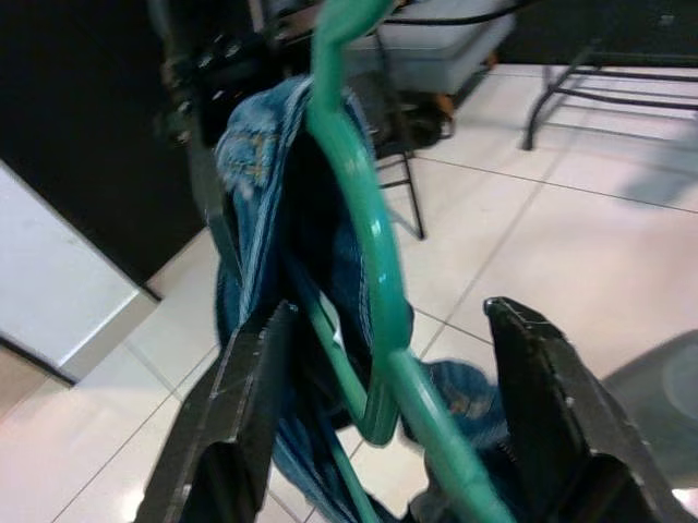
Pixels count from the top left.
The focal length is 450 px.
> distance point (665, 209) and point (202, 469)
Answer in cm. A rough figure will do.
About 122 cm.
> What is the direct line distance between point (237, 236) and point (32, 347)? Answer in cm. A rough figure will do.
About 126 cm.
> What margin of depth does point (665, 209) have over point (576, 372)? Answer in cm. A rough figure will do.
About 93 cm.
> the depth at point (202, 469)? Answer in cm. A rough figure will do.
About 6 cm.
